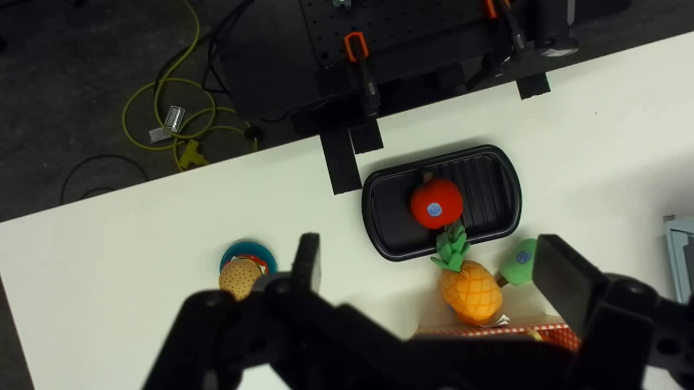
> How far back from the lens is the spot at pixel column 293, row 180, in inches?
About 26.4 inches from the camera.
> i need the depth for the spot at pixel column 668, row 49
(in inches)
Roughly 25.4 inches.
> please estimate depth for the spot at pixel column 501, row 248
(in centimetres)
The depth is 67.1 centimetres.
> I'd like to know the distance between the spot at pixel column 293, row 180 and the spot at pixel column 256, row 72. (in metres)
About 0.182 metres.
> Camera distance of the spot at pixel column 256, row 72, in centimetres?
That's 58.7 centimetres.
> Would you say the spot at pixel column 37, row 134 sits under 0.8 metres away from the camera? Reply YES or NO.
NO
